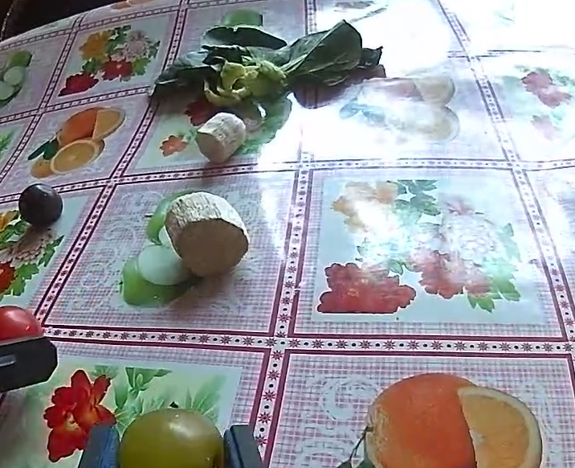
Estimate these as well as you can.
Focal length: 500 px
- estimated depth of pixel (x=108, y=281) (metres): 0.24
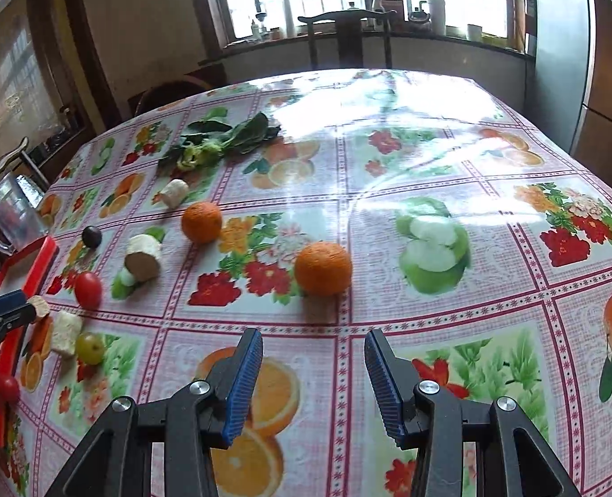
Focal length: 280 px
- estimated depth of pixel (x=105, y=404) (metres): 0.13
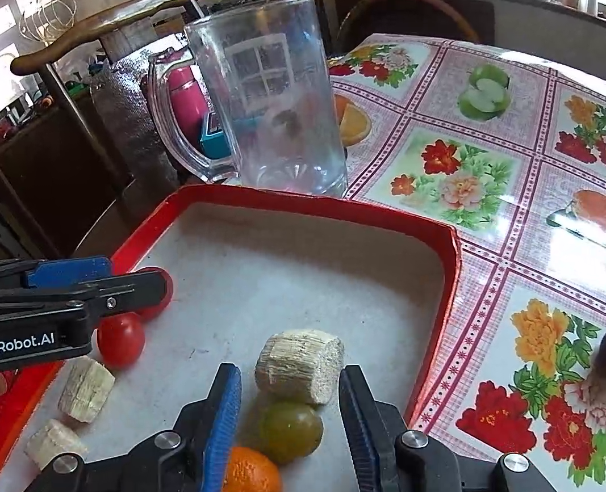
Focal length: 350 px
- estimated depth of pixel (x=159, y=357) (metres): 0.19
